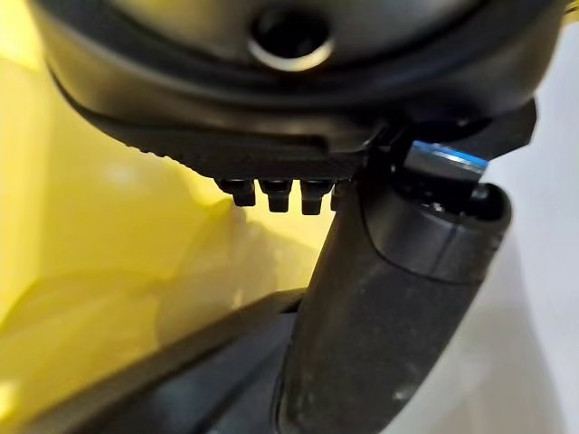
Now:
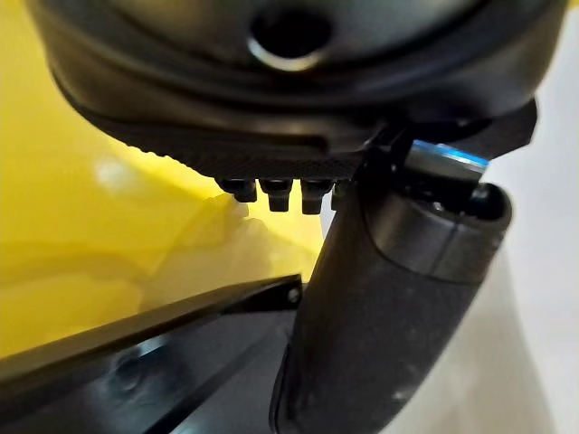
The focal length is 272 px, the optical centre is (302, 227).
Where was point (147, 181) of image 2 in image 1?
[216, 214]
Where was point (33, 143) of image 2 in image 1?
[157, 199]
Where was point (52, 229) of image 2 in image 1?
[170, 255]
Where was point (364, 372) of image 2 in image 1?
on the gripper
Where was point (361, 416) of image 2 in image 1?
on the gripper
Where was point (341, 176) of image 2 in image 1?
on the gripper
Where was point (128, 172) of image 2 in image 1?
[206, 210]
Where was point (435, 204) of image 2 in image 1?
on the gripper
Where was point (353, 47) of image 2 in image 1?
on the gripper
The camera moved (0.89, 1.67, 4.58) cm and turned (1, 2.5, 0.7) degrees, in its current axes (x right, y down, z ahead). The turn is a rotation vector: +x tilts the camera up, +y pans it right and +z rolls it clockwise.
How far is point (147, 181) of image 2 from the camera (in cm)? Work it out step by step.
In image 1: (216, 214)
Lens distortion: small
Corrected for the turn = (216, 214) rotated by (-1, -2.5, -0.7) degrees = (203, 220)
Parallax in x = 203 - 147 = 56 px
Pixels from centre = 203 - 302 = -99 px
Depth = (focal length × move right - pixels from centre × move ahead) / parallax = (272 × 0.89 - (-99) × 4.58) / 56 = (242.08 - (-453.42)) / 56 = 695.5 / 56 = 12.4 cm
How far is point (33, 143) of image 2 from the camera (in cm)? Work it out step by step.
In image 1: (157, 199)
Lens distortion: small
Corrected for the turn = (157, 199) rotated by (-1, -2.5, -0.7) degrees = (141, 205)
Parallax in x = 141 - 33 = 108 px
Pixels from centre = 141 - 302 = -161 px
Depth = (focal length × move right - pixels from centre × move ahead) / parallax = (272 × 0.89 - (-161) × 4.58) / 108 = (242.08 - (-737.38)) / 108 = 979.46 / 108 = 9.1 cm
